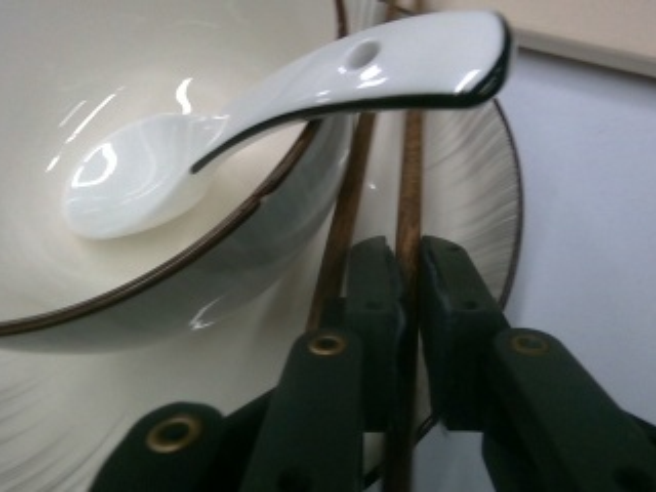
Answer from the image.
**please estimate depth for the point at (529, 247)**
About 138 mm.

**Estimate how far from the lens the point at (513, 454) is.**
About 61 mm.

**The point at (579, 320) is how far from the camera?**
About 126 mm.

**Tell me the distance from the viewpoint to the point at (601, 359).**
About 121 mm.

